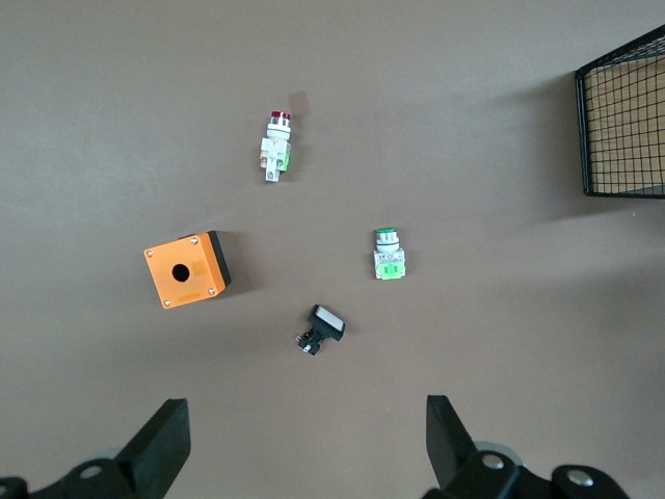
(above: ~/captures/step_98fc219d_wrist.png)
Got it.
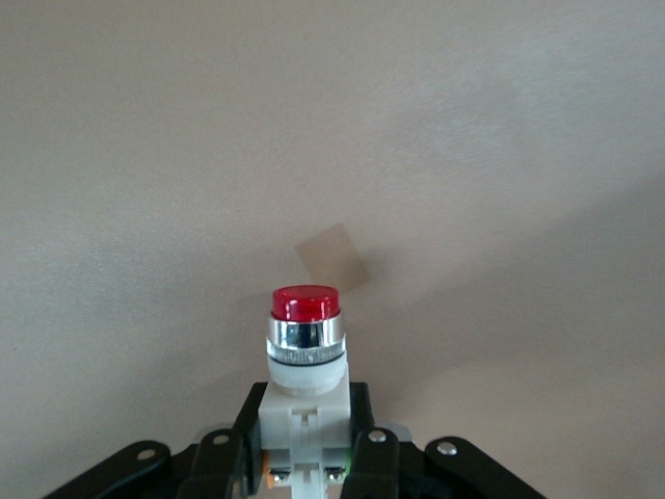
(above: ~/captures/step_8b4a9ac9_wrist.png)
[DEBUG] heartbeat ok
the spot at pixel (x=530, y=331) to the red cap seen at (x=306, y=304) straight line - 0.113 meters
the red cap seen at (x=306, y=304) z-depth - 0.135 meters
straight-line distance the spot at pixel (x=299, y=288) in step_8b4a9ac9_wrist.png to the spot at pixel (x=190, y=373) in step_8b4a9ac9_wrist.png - 0.077 meters
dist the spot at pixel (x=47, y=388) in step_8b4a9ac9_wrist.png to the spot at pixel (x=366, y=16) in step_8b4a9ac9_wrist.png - 0.220 meters
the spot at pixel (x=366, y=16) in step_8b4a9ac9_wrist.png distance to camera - 0.167 meters
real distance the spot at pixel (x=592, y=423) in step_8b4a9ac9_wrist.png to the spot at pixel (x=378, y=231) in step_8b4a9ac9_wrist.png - 0.139 meters
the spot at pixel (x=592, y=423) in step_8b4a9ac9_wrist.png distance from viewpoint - 0.191 meters
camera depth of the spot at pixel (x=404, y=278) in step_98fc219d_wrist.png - 0.543 meters
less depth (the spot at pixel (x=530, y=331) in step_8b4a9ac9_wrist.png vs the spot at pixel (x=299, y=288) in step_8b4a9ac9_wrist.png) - the spot at pixel (x=299, y=288) in step_8b4a9ac9_wrist.png
